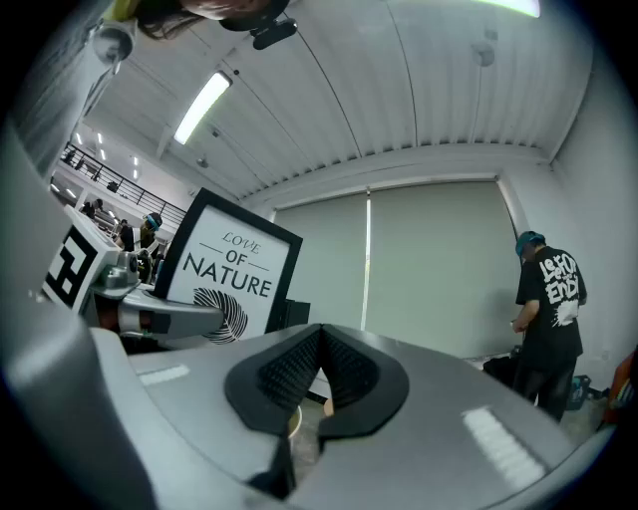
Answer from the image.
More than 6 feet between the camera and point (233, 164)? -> yes
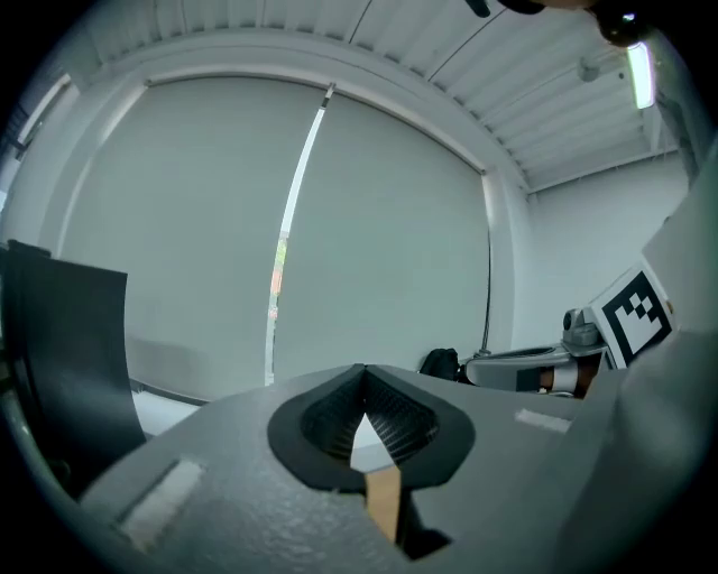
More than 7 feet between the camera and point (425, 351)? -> no
